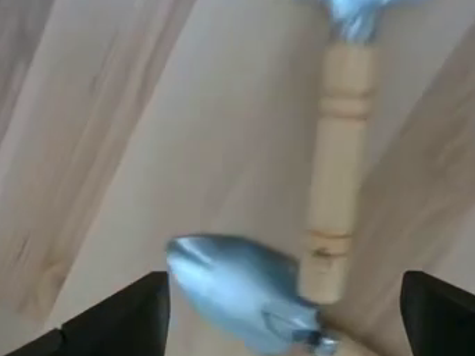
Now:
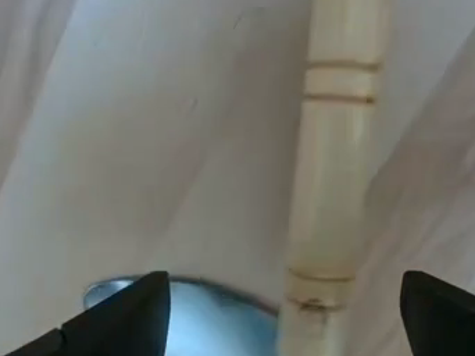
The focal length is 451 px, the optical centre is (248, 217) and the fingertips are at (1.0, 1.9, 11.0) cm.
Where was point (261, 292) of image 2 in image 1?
[287, 246]
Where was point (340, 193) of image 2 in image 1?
[343, 179]
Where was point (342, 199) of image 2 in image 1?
[344, 183]
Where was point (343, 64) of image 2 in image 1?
[344, 95]
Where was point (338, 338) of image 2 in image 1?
[340, 276]
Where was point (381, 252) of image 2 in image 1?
[380, 221]
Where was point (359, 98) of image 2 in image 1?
[355, 116]
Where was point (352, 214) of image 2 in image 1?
[351, 195]
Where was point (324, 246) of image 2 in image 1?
[331, 215]
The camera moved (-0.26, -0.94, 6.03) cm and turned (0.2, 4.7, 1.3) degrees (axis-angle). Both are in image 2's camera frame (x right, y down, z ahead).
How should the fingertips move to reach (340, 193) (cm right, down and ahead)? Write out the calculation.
In image 1: (343, 179)
Lens distortion: small
Corrected for the turn = (343, 179) rotated by (-0.2, -4.7, -1.3) degrees = (304, 179)
Disparity in x = 304 - 340 = -36 px
Pixels from centre = 304 - 248 = 56 px
Depth = (focal length × move right - pixels from centre × move ahead) / disparity = (451 × (-0.26) - 56 × 6.03) / (-36) = (-117.26 - 337.68) / (-36) = -454.94 / (-36) = 12.6 cm
Right of the camera = (x - centre x) × depth / focal length = (340 - 248) × 12.6 / 451 = 2.6 cm
Down from the camera = (y - centre y) × depth / focal length = (193 - 217) × 12.6 / 451 = -0.7 cm
From the fingertips = (right, down, depth) - fingertips = (2.6, -0.7, 12.6) - (1.0, 1.9, 11.0) = (1.6, -2.6, 1.6) cm
Between the fingers? no
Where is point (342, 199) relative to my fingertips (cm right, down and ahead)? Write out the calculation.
In image 1: (344, 183)
Lens distortion: small
Corrected for the turn = (344, 183) rotated by (-0.2, -4.7, -1.3) degrees = (305, 183)
Disparity in x = 305 - 342 = -37 px
Pixels from centre = 305 - 248 = 57 px
Depth = (focal length × move right - pixels from centre × move ahead) / disparity = (451 × (-0.26) - 57 × 6.03) / (-37) = (-117.26 - 343.71) / (-37) = -460.97 / (-37) = 12.5 cm
Right of the camera = (x - centre x) × depth / focal length = (342 - 248) × 12.5 / 451 = 2.6 cm
Down from the camera = (y - centre y) × depth / focal length = (199 - 217) × 12.5 / 451 = -0.5 cm
From the fingertips = (right, down, depth) - fingertips = (2.6, -0.5, 12.5) - (1.0, 1.9, 11.0) = (1.6, -2.4, 1.5) cm
Between the fingers? no
